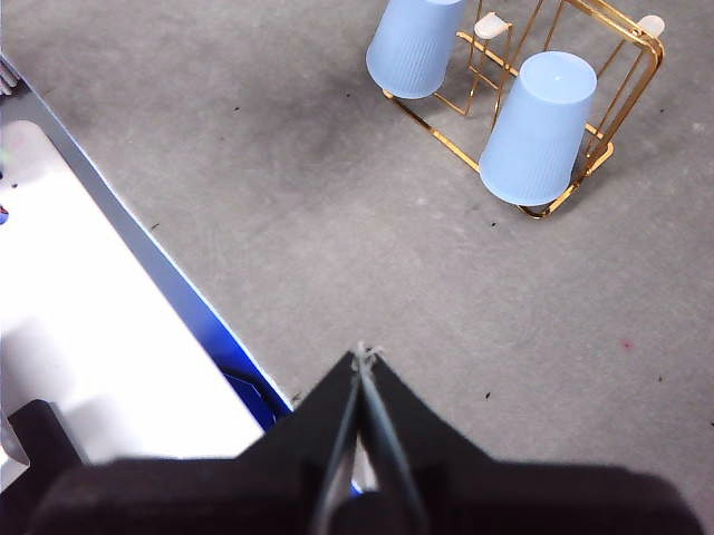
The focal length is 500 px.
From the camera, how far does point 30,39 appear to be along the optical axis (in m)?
0.580

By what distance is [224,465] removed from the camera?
2.24 inches

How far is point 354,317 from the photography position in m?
0.452

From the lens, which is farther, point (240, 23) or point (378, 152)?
point (240, 23)

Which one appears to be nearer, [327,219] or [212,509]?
[212,509]

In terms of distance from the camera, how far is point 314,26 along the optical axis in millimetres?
589

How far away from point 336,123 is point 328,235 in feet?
0.438

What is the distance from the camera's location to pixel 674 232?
48.4cm

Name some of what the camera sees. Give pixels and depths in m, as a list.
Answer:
- rack [646, 78]: 0.377 m

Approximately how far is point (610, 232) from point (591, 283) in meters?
0.059

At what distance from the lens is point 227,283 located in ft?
1.519

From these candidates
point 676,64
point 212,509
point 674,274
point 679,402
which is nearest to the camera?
point 212,509

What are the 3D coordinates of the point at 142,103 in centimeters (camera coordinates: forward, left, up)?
(54.4, 24.0, 17.5)

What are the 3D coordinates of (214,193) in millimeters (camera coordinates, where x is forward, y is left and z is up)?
(500, 150, 72)

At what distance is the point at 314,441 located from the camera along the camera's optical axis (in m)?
0.084

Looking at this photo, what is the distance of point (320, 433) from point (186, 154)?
48.7 centimetres

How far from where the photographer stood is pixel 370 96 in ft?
1.803

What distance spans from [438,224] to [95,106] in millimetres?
387
